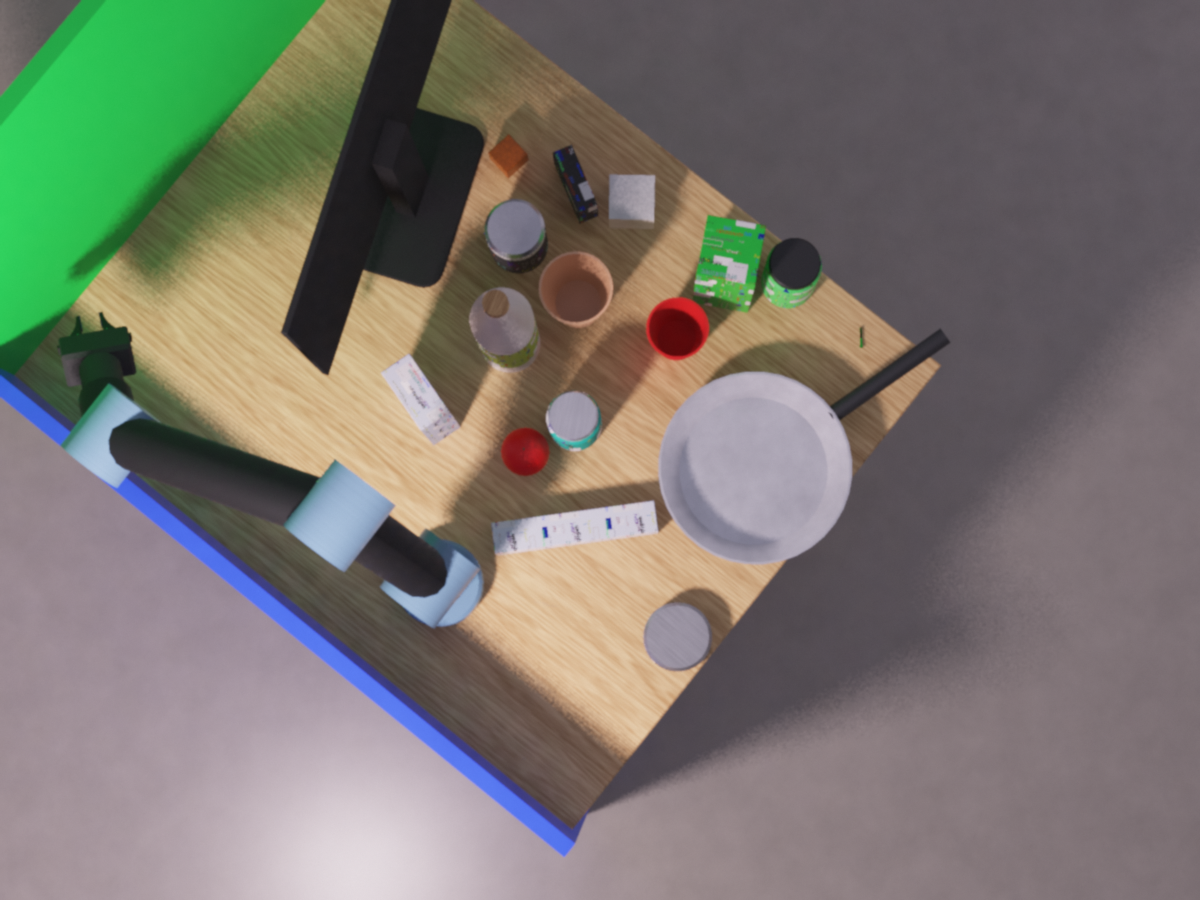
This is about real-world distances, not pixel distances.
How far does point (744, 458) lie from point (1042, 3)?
116.2 cm

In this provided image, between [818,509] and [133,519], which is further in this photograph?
[133,519]

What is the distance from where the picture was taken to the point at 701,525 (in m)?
2.81

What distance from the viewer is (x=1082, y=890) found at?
11.236ft

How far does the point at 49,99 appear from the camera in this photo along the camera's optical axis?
2357 mm

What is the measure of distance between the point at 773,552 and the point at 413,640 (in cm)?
46.3

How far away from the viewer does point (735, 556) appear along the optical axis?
2777 millimetres

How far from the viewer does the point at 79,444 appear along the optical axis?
8.319 feet

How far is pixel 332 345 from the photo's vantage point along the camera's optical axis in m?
2.71

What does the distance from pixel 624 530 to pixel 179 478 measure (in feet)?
1.91

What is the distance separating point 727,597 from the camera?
2.81 m

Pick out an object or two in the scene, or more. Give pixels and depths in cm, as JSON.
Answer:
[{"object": "monitor", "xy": [386, 186], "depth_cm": 270.4}, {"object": "box", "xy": [420, 399], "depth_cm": 267.2}]

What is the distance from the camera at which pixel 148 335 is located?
285.7 centimetres

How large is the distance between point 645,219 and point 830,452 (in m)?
0.37

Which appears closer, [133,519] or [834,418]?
[834,418]

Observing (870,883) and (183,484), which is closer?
(183,484)

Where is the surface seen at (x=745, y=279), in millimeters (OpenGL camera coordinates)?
(172, 201, -2651)

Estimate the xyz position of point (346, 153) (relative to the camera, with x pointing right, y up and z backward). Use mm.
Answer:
(-276, 322, -2444)
